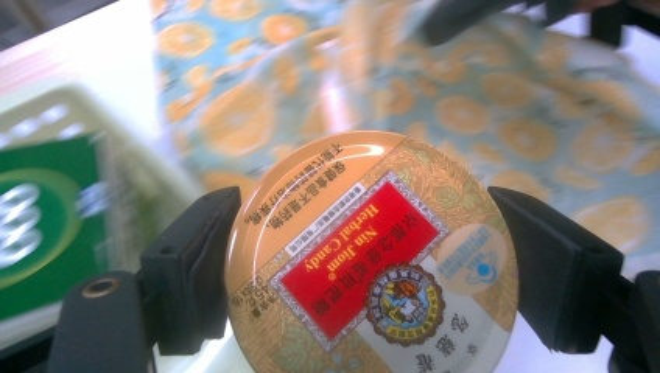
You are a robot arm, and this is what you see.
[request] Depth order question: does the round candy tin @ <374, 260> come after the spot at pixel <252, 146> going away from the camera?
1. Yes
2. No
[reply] 2. No
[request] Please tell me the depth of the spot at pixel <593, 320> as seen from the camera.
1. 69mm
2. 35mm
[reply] 1. 69mm
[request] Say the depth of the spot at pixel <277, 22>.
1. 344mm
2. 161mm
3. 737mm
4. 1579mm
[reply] 1. 344mm
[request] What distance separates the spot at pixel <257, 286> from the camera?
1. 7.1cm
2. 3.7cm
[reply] 1. 7.1cm
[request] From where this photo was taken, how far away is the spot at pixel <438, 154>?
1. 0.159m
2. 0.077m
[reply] 2. 0.077m
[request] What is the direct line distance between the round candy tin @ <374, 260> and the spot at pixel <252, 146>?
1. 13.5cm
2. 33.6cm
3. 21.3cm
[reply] 3. 21.3cm
